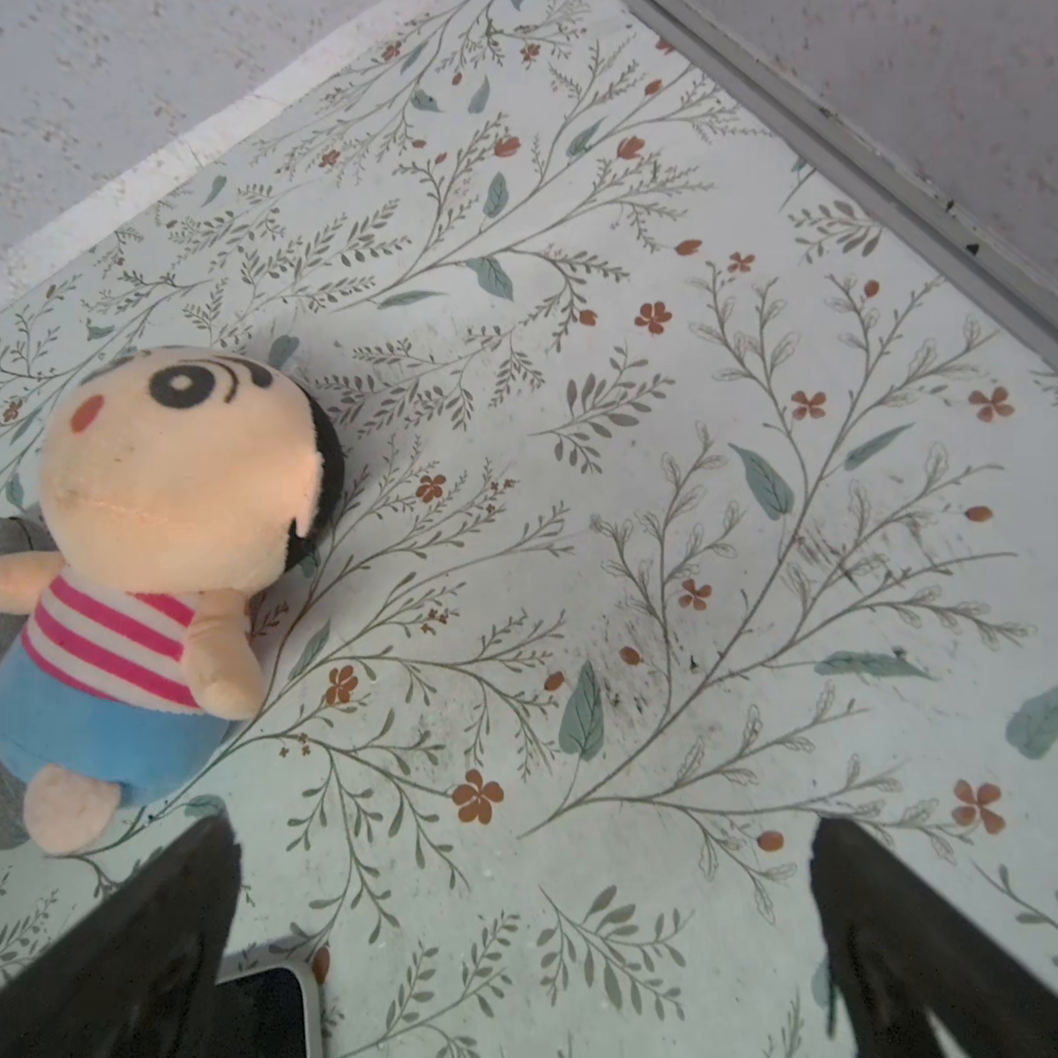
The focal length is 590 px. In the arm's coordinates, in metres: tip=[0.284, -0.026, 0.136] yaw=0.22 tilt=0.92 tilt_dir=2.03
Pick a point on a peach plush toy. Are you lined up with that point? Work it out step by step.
Peach plush toy: at (191, 453)
Going straight down, the gripper lands at: (642, 828)
Gap right in the image ~ -0.143 m
Gap up in the image ~ 0.115 m
Image right, in the arm's axes = (cos(yaw), sin(yaw)) = (cos(0.22), sin(0.22)) = (0.976, 0.218)
Image up, in the arm's axes = (-sin(yaw), cos(yaw)) = (-0.218, 0.976)
Move = gap right * image right + gap up * image up = -0.143 * (0.976, 0.218) + 0.115 * (-0.218, 0.976) = (-0.165, 0.081) m
Goal = tip + move = (0.284, -0.026) + (-0.165, 0.081) = (0.119, 0.055) m
Length of the move = sqrt((-0.165)**2 + 0.081**2) = 0.184 m
Lined up (within 0.02 m)? 0.184 >= 0.02, so no
